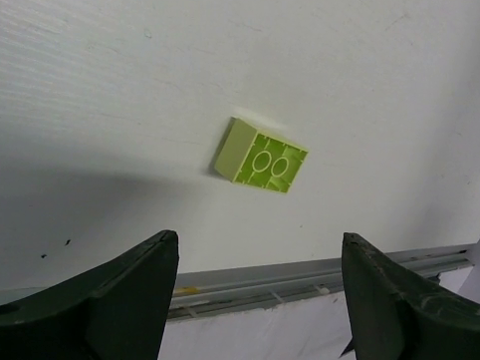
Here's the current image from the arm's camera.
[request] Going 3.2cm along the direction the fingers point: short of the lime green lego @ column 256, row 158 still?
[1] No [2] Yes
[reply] [2]
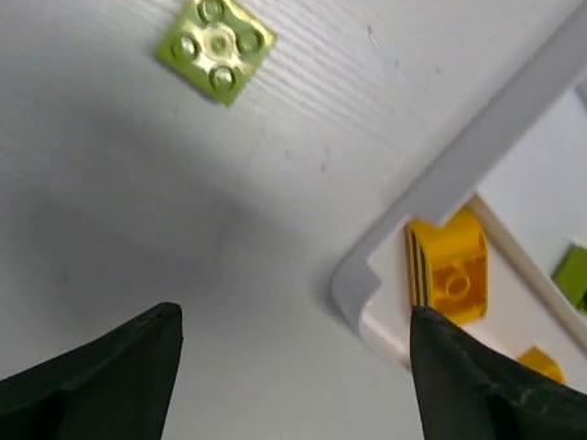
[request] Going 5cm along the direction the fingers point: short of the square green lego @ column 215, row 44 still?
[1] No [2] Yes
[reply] [2]
